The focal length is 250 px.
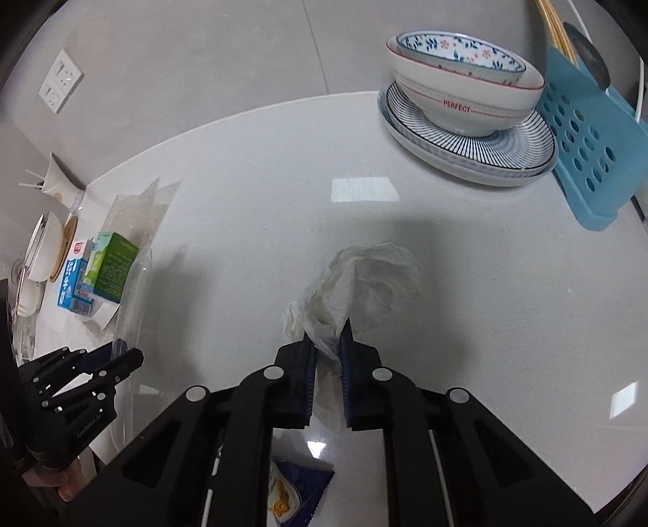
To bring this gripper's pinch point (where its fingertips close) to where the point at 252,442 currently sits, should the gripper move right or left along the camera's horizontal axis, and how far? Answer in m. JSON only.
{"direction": "left", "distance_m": 0.020}

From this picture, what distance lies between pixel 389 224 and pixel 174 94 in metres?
0.37

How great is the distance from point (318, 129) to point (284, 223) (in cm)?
13.1

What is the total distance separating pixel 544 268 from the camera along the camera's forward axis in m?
0.15

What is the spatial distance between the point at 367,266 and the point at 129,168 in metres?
0.53

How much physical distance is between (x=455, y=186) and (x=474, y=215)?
33mm

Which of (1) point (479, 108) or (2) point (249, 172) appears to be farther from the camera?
(2) point (249, 172)

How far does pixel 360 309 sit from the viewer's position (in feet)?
0.43

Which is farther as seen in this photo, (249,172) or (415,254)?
(249,172)

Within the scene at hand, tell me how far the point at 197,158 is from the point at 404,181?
27.7 cm

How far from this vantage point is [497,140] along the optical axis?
0.606 ft

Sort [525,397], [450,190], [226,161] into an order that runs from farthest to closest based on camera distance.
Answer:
[226,161], [450,190], [525,397]

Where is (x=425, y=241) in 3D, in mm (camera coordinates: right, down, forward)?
(74, -18, 182)

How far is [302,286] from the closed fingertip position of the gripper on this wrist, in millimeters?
66

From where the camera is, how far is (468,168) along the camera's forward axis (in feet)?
0.52

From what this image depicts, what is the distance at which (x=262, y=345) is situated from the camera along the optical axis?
6.94 inches

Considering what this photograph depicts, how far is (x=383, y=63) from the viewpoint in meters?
0.23

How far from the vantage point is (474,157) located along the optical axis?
179mm

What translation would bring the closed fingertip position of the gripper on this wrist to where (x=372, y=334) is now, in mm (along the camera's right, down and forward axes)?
(28, 11, 35)

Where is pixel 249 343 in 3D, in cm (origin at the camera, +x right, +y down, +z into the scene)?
(-6.2, 6.1, 17.9)

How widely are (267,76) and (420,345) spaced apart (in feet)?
1.15

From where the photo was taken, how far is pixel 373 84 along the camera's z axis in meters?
0.26

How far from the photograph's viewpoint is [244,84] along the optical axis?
0.27 meters

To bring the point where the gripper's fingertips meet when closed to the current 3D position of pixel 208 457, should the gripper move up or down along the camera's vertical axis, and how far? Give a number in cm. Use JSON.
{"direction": "down", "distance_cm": 1.9}

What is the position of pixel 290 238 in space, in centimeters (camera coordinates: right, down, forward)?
(-3.3, -2.2, 20.7)

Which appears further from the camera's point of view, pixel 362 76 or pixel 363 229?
pixel 362 76

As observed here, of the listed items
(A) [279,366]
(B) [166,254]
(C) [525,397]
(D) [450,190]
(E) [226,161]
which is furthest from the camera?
(E) [226,161]
